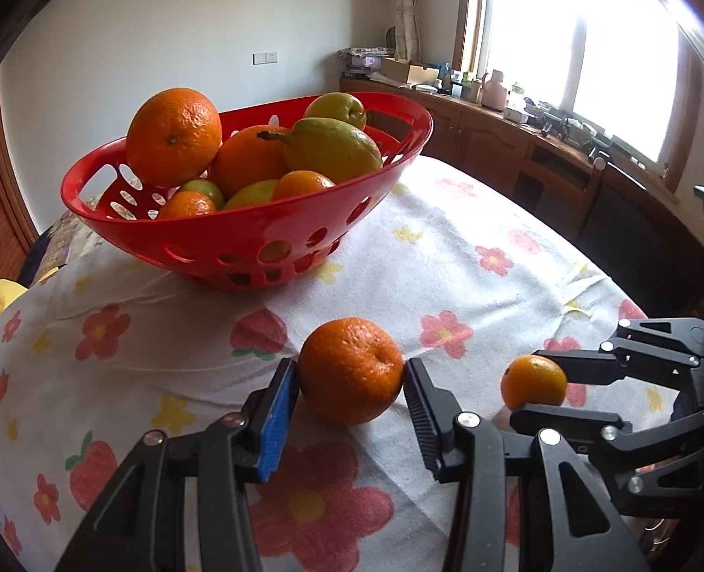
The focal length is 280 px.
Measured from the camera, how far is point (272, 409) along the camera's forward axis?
0.260ft

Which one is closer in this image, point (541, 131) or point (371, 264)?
point (371, 264)

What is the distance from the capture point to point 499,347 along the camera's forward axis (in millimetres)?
155

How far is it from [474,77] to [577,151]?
0.909 meters

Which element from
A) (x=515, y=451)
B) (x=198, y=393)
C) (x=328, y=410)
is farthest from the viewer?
(x=198, y=393)

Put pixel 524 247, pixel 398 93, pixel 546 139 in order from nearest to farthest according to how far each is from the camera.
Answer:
1. pixel 524 247
2. pixel 546 139
3. pixel 398 93

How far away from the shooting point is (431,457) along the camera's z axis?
0.068 meters

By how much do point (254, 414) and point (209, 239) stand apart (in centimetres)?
6.2

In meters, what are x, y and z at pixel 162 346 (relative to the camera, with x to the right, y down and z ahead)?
(-0.114, 0.036, 0.141)

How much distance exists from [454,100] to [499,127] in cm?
35.2

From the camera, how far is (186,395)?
0.122 m

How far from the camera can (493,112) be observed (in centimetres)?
107.5

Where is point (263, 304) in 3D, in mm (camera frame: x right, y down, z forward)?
(-55, 11, 168)

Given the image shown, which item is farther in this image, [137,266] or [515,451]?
[137,266]

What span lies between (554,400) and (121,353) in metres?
0.243

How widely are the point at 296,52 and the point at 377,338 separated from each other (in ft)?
7.073

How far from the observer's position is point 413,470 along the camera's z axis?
10.5cm

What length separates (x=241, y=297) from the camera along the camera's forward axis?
0.171m

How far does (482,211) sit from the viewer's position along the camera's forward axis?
27.1 centimetres

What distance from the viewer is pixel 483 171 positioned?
118.3 cm

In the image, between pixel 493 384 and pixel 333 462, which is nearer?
pixel 333 462

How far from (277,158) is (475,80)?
170.6 centimetres

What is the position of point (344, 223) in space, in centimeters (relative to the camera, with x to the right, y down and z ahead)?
(-0.3, -2.9, 12.9)
